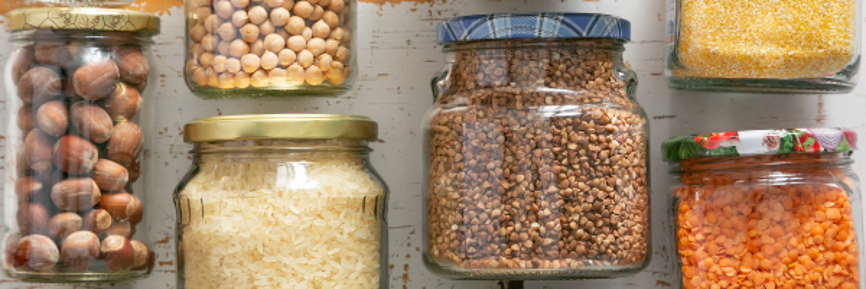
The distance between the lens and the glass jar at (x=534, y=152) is 47.7 cm.
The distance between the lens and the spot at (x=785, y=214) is 48.4 cm.
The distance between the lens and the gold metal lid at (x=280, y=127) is 47.9 cm.
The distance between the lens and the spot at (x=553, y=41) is 49.1 cm.
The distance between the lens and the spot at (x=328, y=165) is 49.6 cm.
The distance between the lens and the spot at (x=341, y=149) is 50.0 cm.
